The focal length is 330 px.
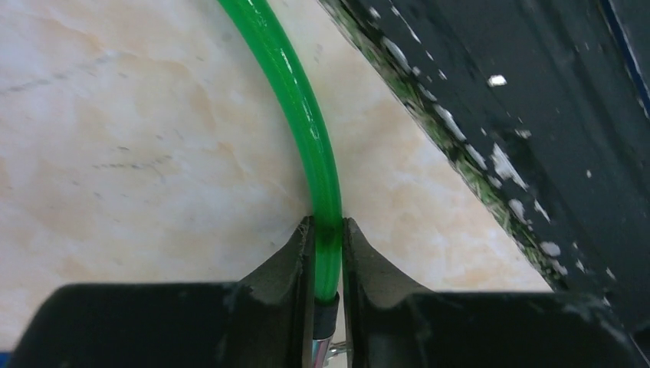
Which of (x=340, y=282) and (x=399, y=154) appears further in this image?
(x=340, y=282)

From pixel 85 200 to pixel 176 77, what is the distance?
7.2 cm

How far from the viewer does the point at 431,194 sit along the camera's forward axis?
14.7 cm

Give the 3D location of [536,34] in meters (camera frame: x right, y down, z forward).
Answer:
(0.072, -0.052, 0.114)

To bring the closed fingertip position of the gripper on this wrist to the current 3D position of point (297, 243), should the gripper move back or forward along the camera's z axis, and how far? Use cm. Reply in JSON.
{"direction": "back", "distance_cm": 3.8}

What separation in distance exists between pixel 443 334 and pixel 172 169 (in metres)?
0.132

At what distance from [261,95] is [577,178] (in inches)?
5.47

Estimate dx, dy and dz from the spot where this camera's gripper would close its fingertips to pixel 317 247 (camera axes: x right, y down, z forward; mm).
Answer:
(-6, 8, -4)

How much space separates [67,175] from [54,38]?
55 millimetres

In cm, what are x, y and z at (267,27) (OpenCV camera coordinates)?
(-2.0, -5.0, 10.6)

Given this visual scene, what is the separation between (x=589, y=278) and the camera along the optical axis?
17.6 centimetres

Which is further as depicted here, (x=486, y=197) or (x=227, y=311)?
(x=486, y=197)

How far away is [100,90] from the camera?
12.0cm

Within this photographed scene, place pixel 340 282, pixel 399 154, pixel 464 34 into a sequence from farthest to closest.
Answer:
pixel 340 282, pixel 399 154, pixel 464 34

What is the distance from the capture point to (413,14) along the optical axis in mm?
111

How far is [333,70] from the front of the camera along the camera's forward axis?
120mm

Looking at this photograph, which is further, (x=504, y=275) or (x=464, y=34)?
(x=504, y=275)

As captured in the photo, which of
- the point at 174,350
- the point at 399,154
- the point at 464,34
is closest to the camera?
the point at 174,350

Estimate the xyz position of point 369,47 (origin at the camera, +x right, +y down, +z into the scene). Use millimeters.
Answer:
(14, -48, 116)

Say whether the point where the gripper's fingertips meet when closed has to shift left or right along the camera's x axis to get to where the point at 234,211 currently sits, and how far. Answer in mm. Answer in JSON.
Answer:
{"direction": "left", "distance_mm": 43}

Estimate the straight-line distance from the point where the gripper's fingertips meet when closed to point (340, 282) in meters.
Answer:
0.035

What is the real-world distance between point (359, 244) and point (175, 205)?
0.283 feet

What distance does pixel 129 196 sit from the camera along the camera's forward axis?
142 mm

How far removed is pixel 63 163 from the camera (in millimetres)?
133

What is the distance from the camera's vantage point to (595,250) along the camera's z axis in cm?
16.5

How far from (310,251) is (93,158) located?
98 mm

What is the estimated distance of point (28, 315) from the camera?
6.88 inches
